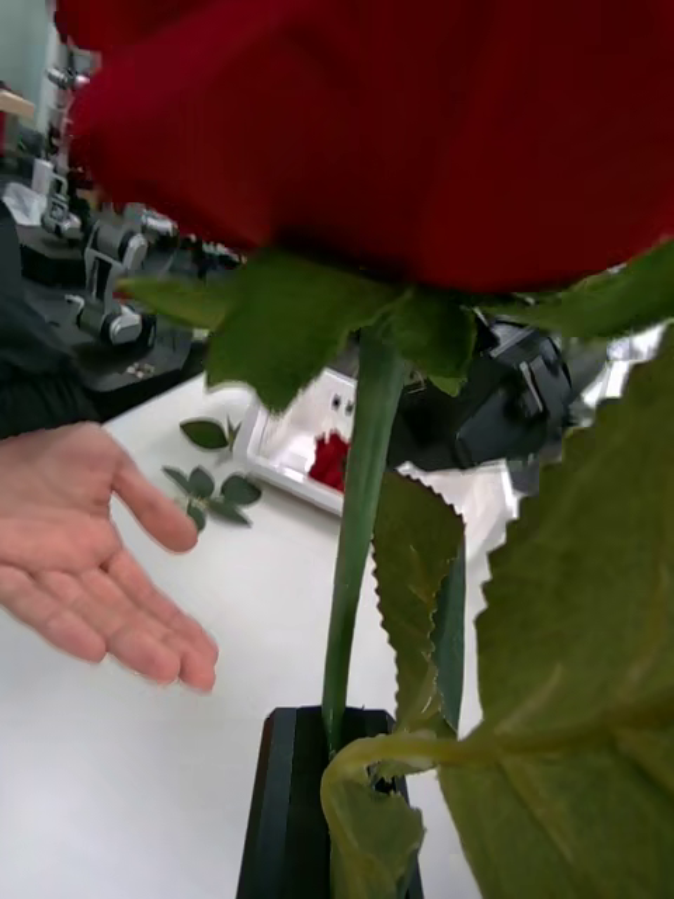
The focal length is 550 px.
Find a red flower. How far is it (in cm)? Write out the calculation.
Position in the image: (330, 460)
Edge pixels: (325, 484), (332, 433)
Apparent span = √((332 - 325)² + (484 - 433)²) = 51 px
Physical span ≈ 7.1 cm
Depth = focal length · physical span / apparent span = 550 · 7.1 / 51 = 76.6 cm
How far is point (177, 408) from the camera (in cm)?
85.6
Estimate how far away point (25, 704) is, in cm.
37.1
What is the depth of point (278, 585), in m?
0.58
